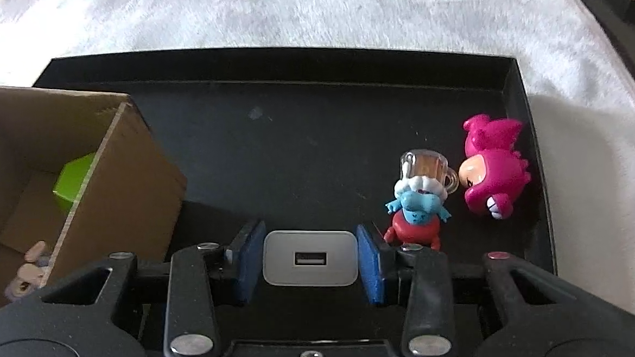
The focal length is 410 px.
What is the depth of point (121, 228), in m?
0.166
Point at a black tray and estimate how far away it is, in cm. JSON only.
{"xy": [278, 127], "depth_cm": 27.1}
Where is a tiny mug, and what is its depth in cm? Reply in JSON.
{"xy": [418, 202], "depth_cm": 20.3}
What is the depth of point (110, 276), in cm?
7.5
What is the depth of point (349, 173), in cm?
24.2
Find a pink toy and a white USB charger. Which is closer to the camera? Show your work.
Pink toy: pixel (490, 166), depth ≈ 20.1 cm
White USB charger: pixel (309, 257), depth ≈ 12.1 cm
Compare the depths: 12.1 < 20.1
Answer: white USB charger
